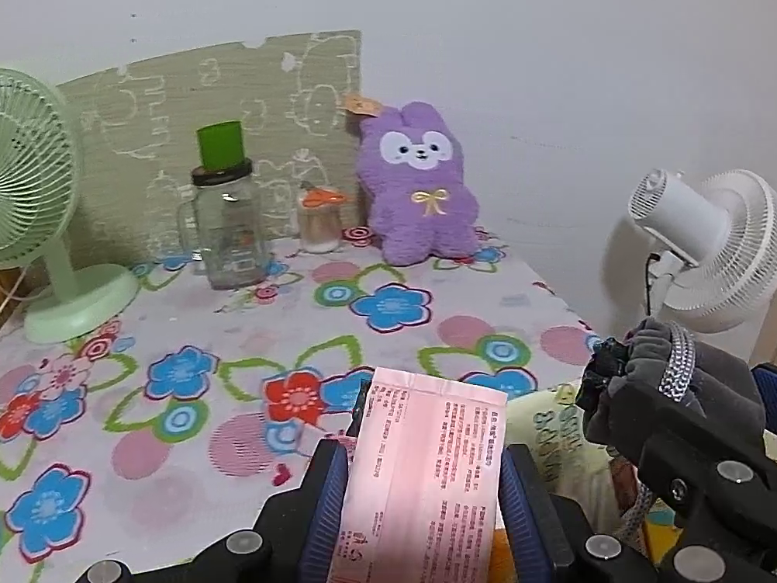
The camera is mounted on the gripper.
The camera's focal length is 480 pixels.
[request] Which border of the frame, left or right, lies nearest the green cap at [220, 147]?
Options: right | left
[reply] left
[request] Sorting items by how far they are from the camera, closest first, does the flat pink packet at [414, 533] come after the green cap at [220, 147]?
Options: no | yes
[reply] no
[request] Which horizontal direction in the image must a gripper holding the green cap at [220, 147] go to deliver it to the flat pink packet at [414, 533], left or right?
Options: left | right
[reply] right
[request] Which would a tape measure from the camera show a smaller reading for, the flat pink packet at [414, 533] or the green cap at [220, 147]?
Options: the flat pink packet | the green cap
[reply] the flat pink packet
